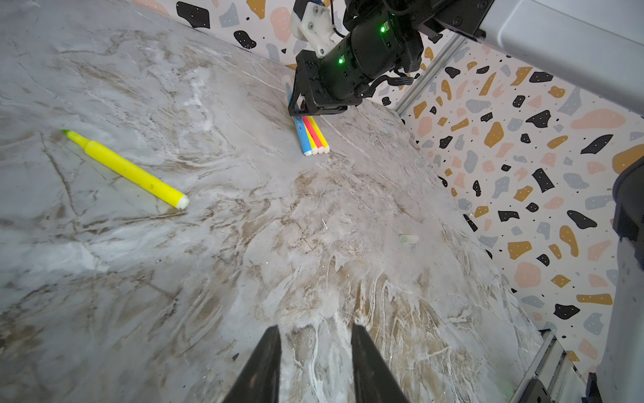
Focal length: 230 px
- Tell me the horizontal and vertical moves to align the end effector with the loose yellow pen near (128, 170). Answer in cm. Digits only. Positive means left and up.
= [+18.3, +2.2]
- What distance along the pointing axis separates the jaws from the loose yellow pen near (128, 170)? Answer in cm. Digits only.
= 15.5
